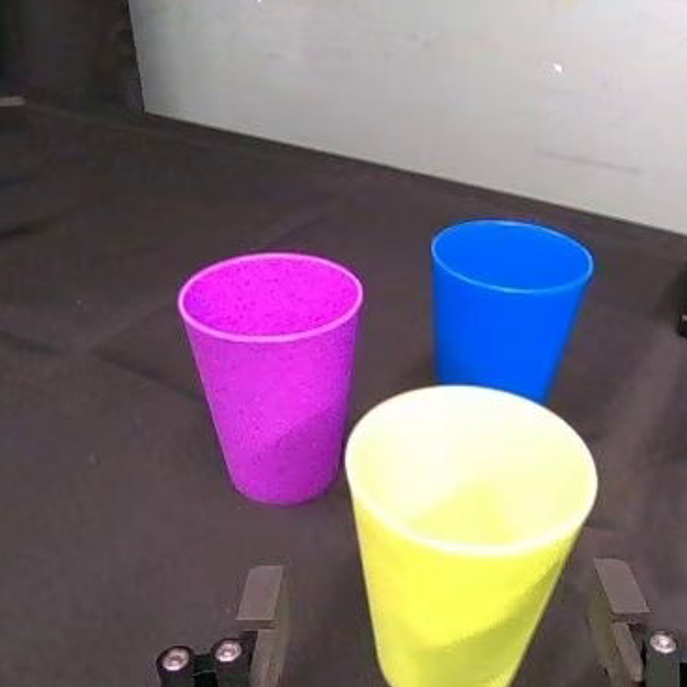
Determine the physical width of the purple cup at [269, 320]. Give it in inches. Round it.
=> 2 in
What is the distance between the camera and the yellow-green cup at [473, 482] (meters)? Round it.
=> 0.22 m
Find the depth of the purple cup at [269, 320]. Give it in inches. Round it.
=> 12 in
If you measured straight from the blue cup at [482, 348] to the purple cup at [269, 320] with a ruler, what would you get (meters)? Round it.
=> 0.08 m
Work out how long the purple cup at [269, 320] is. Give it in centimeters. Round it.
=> 9 cm
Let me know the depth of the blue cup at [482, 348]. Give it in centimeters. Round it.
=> 28 cm
